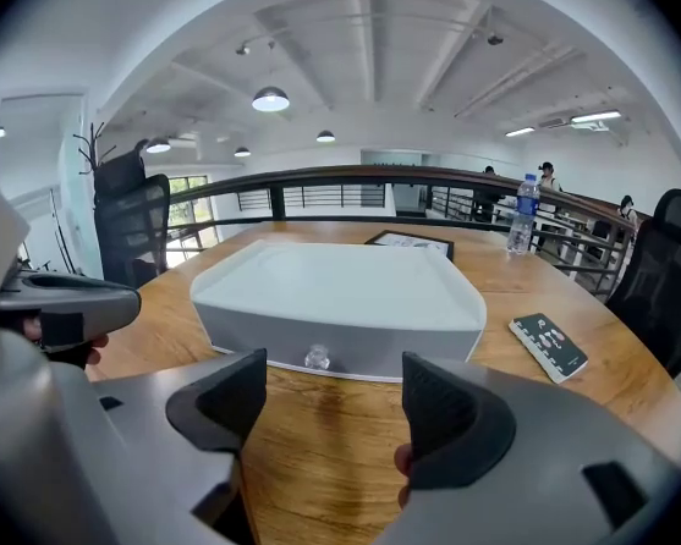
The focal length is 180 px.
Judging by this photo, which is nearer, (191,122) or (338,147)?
(191,122)

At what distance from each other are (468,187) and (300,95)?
5.26 metres

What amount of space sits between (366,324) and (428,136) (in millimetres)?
6267

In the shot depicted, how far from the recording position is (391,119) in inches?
164.43

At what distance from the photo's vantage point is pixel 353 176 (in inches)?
28.67

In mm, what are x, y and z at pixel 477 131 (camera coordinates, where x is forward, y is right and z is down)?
(3796, 4017, -4049)

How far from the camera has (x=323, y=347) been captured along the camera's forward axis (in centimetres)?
13.6

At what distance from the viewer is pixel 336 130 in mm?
4573

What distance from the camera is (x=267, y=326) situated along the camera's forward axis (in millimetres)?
136

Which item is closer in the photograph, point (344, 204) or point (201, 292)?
point (201, 292)

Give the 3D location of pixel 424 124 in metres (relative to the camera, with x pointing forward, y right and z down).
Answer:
(4.071, 2.417, -4.172)

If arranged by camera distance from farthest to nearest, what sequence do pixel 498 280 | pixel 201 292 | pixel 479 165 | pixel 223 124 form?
pixel 479 165 → pixel 223 124 → pixel 498 280 → pixel 201 292

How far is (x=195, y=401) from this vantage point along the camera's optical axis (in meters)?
0.04

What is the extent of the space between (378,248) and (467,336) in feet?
0.46

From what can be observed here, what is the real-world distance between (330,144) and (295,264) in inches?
238.60

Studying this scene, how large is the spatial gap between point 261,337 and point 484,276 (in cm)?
38.6

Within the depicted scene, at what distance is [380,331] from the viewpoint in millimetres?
122

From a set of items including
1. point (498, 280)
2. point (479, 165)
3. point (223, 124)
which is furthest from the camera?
point (479, 165)

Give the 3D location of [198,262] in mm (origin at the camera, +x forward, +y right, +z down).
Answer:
(384, -347, -23)

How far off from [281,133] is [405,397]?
6.62 meters

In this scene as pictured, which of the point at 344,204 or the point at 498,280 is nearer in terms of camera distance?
the point at 498,280

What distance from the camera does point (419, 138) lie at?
172.37 inches

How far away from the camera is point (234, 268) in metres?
0.18
